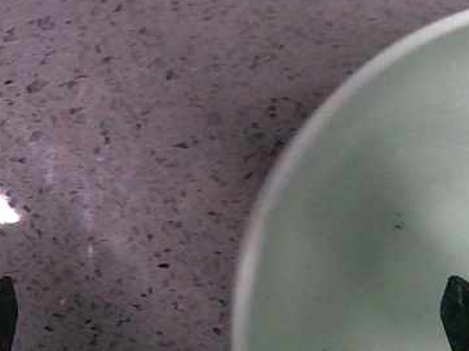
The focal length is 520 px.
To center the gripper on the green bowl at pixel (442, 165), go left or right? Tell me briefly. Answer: The green bowl is positioned to the gripper's right.
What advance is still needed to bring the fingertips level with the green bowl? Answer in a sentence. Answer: The forward distance from the fingertips along the approach axis to the green bowl is 4.9cm.
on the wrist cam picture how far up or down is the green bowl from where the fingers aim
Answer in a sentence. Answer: In the wrist camera image, the vertical offset of the green bowl from the gripper's pointing line is 0.1cm up.
